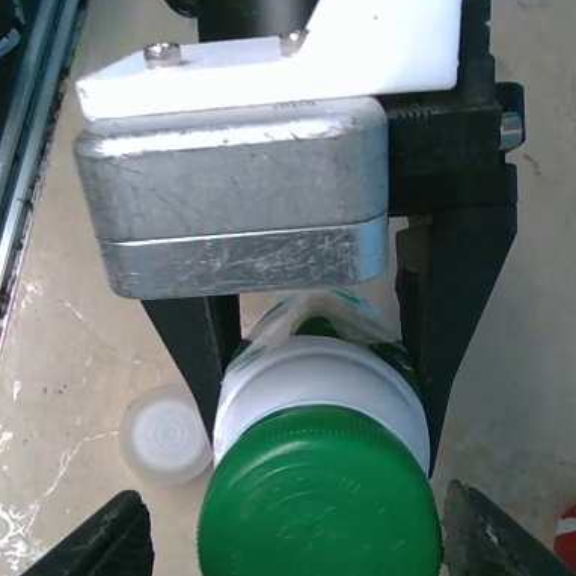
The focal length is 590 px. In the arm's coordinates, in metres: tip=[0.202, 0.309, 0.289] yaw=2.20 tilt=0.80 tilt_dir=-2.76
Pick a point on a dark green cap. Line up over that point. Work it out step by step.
Dark green cap: at (318, 525)
Going straight down, the gripper lands at: (297, 519)
Gap right in the picture ~ 0.002 m
Gap up in the picture ~ -0.001 m
Picture right, in the arm's axes = (cos(yaw), sin(yaw)) = (cos(2.20), sin(2.20)) = (-0.589, 0.808)
Picture up, in the arm's axes = (-sin(yaw), cos(yaw)) = (-0.808, -0.589)
Move = gap right * picture right + gap up * picture up = 0.002 * (-0.589, 0.808) + (-0.001) * (-0.808, -0.589) = (0.000, 0.002) m
Target = tip + move = (0.202, 0.309) + (0.000, 0.002) = (0.202, 0.311) m
Distance to move = sqrt(0.000**2 + 0.002**2) = 0.002 m
Lined up before moving (within 0.02 m)? 0.002 < 0.02, so yes
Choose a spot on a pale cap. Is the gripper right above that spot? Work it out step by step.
Pale cap: at (165, 439)
Going straight down, the gripper lands at: (297, 519)
Gap right in the picture ~ -0.015 m
Gap up in the picture ~ 0.034 m
Picture right, in the arm's axes = (cos(yaw), sin(yaw)) = (cos(2.20), sin(2.20)) = (-0.589, 0.808)
Picture up, in the arm's axes = (-sin(yaw), cos(yaw)) = (-0.808, -0.589)
Move = gap right * picture right + gap up * picture up = -0.015 * (-0.589, 0.808) + 0.034 * (-0.808, -0.589) = (-0.019, -0.032) m
Target = tip + move = (0.202, 0.309) + (-0.019, -0.032) = (0.183, 0.277) m
Distance to move = sqrt((-0.019)**2 + (-0.032)**2) = 0.037 m
Lined up (within 0.02 m)? 0.037 >= 0.02, so no
